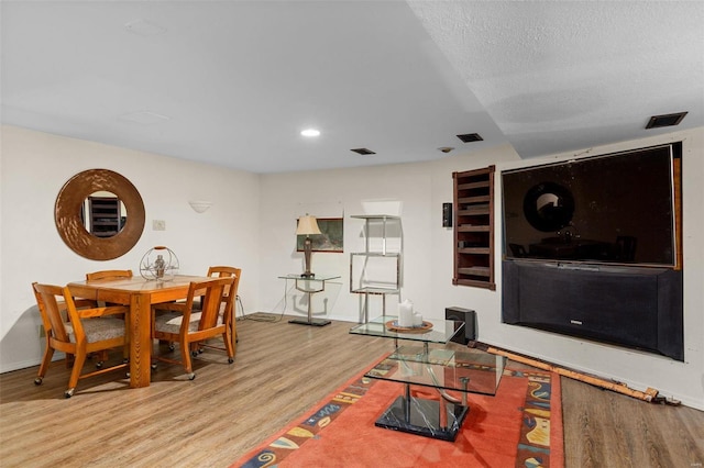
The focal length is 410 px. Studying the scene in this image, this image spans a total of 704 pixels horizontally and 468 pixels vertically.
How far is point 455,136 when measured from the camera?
13.3ft

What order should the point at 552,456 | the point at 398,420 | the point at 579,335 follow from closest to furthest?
1. the point at 552,456
2. the point at 398,420
3. the point at 579,335

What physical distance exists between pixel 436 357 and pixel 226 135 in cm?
291

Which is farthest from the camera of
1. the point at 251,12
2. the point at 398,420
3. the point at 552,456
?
the point at 398,420

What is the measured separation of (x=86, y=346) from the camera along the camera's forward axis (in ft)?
10.6

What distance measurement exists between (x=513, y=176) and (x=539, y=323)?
1.52 m

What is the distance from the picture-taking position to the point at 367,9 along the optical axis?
5.90 feet

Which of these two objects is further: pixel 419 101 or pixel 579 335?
pixel 579 335

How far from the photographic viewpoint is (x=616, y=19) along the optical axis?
1.53 metres

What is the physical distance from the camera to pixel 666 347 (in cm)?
314

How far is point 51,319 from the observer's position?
3338mm

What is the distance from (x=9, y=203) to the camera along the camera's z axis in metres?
3.77

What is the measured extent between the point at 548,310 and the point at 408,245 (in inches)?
81.2

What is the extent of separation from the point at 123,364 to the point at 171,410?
1.32 m

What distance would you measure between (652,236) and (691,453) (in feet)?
5.16

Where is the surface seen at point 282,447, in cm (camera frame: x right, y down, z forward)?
(-40, 123, 237)

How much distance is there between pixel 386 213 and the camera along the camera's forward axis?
5695mm

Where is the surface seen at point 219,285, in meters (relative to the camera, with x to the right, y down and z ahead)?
(-1.21, 0.47, 3.75)

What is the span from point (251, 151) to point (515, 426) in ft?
12.5

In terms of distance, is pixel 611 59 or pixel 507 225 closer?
pixel 611 59

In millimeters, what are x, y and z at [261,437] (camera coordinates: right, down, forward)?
(-555, 1249, 2521)

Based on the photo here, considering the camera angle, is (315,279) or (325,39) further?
(315,279)

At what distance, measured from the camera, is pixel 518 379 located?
3488 mm
